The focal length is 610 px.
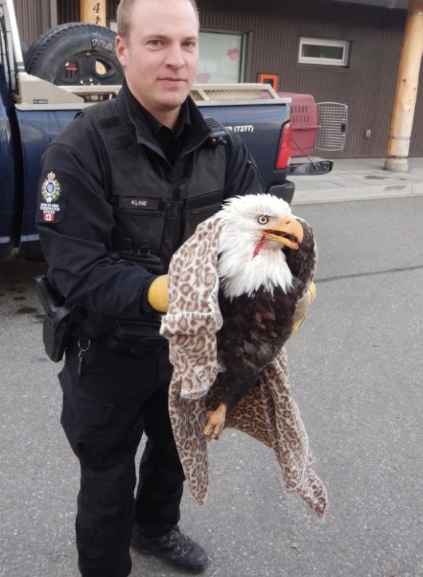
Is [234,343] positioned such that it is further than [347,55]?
No

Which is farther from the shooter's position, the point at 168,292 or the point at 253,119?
the point at 253,119

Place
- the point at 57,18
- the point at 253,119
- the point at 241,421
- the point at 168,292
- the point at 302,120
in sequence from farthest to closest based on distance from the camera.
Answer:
the point at 57,18
the point at 302,120
the point at 253,119
the point at 241,421
the point at 168,292

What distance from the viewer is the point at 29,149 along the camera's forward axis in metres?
4.34

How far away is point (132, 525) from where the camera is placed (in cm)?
237

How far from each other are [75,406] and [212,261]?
79cm

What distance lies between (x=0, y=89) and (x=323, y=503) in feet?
11.9

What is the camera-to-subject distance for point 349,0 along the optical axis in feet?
42.1

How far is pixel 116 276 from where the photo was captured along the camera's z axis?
1.63 m

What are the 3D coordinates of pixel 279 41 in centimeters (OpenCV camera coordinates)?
(142, -516, 1266)

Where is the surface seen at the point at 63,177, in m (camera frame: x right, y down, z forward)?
(-0.41, -0.31, 1.68)

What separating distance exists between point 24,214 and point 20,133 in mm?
610

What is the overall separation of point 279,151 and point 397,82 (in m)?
9.00

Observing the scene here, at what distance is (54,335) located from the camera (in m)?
1.87

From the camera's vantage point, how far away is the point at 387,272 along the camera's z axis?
6.20 m

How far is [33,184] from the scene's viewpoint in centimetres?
444

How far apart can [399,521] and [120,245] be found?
1.86m

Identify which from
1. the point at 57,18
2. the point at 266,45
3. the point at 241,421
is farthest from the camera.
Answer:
the point at 266,45

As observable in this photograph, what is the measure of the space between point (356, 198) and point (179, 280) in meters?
9.15

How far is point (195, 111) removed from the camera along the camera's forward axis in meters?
1.89

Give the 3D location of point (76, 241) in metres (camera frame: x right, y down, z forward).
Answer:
(-0.37, -0.13, 1.67)

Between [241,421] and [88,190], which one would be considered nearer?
[88,190]

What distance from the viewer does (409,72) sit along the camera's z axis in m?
12.6
